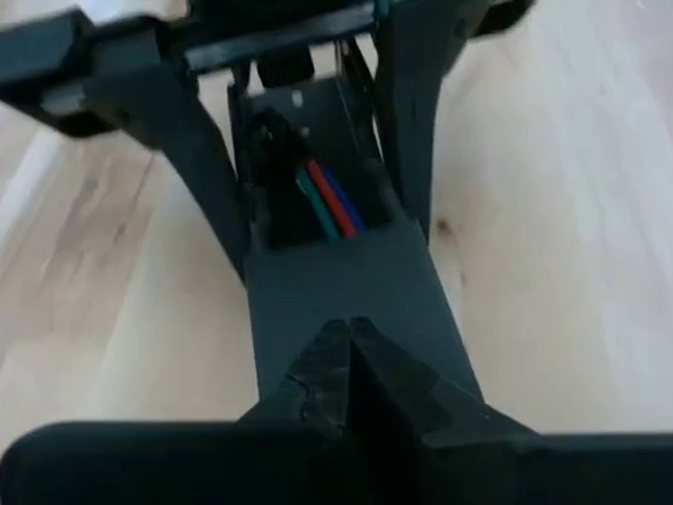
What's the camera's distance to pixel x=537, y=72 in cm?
20.2 centimeters, roughly.
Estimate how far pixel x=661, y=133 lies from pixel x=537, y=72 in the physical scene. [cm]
About 5.4 centimeters, straight-line.
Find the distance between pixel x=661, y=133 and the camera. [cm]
The camera is 17.7 centimeters from pixel x=661, y=133.
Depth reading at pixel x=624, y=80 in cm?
The camera is 19.4 centimeters from pixel x=624, y=80.
